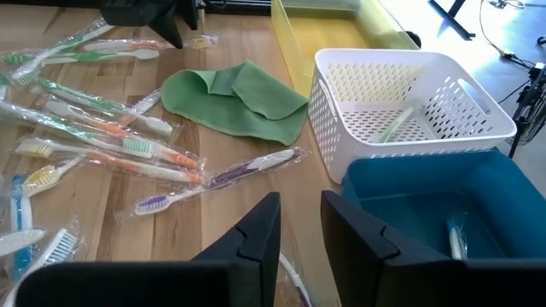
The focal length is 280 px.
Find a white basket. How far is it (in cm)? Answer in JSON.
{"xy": [370, 81], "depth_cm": 36.7}
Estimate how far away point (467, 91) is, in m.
0.333
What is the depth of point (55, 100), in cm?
31.8
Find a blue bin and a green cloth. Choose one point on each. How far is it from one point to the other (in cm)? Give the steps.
Blue bin: at (415, 191), depth ~ 31.1 cm
Green cloth: at (234, 99), depth ~ 36.3 cm
Gap in the image plane ~ 24.1 cm
Depth gap = 36.3 - 31.1 = 5.2 cm
Straight-line distance = sqrt(gap in the image plane**2 + depth gap**2) = sqrt(24.1**2 + 5.2**2) = 24.7 cm
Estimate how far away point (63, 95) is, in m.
0.325
